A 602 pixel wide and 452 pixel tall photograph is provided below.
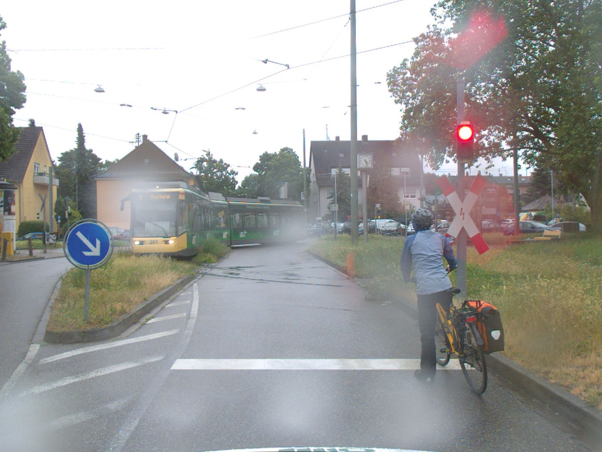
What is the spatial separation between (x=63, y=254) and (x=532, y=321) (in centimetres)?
623

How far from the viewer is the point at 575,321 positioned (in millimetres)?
7263

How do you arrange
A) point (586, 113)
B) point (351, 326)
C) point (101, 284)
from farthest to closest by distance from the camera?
point (586, 113) > point (101, 284) > point (351, 326)

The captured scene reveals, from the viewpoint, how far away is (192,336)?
340 inches

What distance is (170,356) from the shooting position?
8.64m

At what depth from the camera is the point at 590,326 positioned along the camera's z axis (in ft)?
22.4

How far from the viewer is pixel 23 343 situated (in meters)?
8.14

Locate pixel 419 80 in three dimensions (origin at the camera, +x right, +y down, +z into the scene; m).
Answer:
(1.90, -2.24, 9.80)

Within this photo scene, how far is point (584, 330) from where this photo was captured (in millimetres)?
6908

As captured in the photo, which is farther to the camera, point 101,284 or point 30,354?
point 101,284

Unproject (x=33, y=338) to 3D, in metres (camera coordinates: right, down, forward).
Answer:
(-3.64, 1.46, 8.24)

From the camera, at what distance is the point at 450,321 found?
6.20 m

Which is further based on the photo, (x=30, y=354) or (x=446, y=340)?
(x=30, y=354)

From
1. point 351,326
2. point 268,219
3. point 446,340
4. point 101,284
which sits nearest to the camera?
point 446,340

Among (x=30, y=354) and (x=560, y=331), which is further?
(x=30, y=354)

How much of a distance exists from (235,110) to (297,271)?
7.75 metres

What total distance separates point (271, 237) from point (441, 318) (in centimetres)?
3895

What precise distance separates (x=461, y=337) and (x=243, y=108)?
1941 centimetres

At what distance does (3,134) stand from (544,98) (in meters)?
29.7

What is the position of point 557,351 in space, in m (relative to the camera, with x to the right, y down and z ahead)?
(2.72, 1.27, 6.48)

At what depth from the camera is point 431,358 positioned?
6042 mm

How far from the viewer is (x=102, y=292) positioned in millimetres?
10993

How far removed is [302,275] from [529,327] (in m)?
11.1
